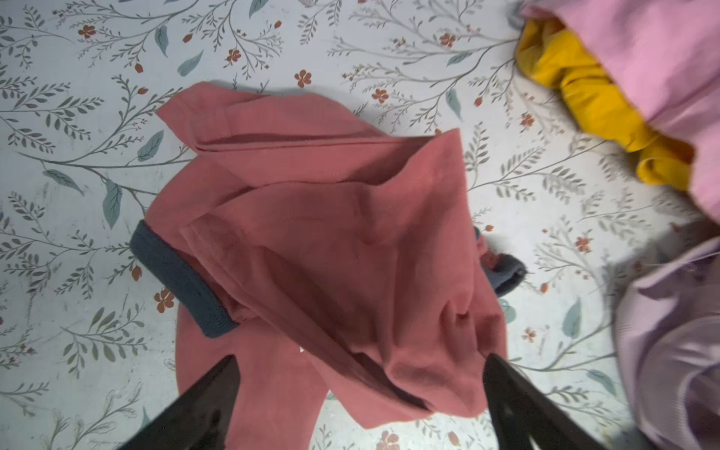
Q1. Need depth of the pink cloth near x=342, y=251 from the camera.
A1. 157 mm

